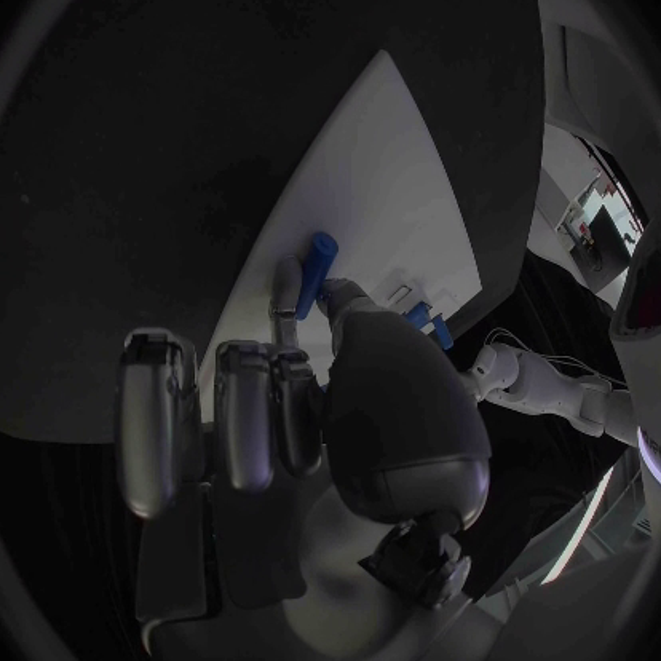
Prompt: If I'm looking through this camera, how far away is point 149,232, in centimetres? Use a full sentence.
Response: Seen from the camera, point 149,232 lies at a depth of 7.2 centimetres.

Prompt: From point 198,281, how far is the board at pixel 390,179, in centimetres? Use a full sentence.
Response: The segment joining point 198,281 and the board at pixel 390,179 has a length of 11.6 centimetres.

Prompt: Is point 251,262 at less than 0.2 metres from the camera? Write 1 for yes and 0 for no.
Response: 1

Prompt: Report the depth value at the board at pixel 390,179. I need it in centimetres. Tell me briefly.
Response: The board at pixel 390,179 sits 10.3 centimetres from the camera.

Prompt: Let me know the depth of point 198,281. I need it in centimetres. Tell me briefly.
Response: Point 198,281 appears at a camera distance of 10.7 centimetres.

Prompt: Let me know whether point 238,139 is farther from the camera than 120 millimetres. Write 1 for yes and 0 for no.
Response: 0

